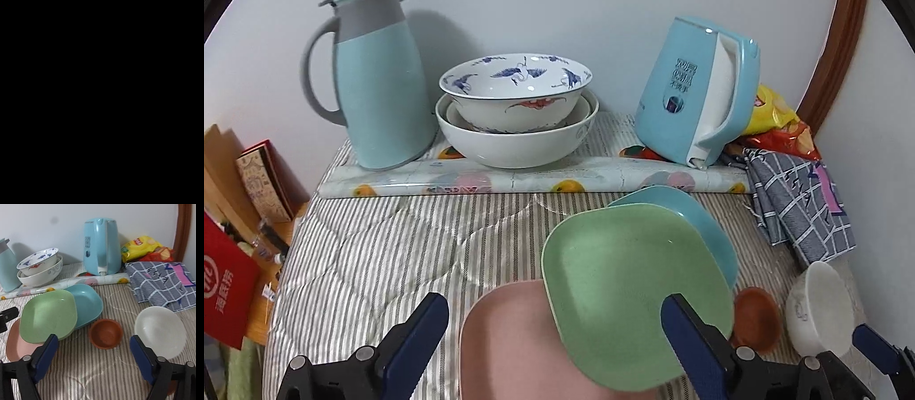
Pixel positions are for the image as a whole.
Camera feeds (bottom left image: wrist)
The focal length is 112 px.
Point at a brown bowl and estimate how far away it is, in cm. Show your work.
Position in the image: (105, 333)
Edges: (88, 330), (122, 337)
Apparent size = sqrt((122 - 88)**2 + (337 - 330)**2) = 35 px
Real size ~ 7.3 cm
Distance from the camera = focal length * real size / apparent size = 112 * 7.3 / 35 = 23.4 cm
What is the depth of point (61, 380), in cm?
19.5
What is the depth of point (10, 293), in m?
0.374
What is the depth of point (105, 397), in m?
0.167
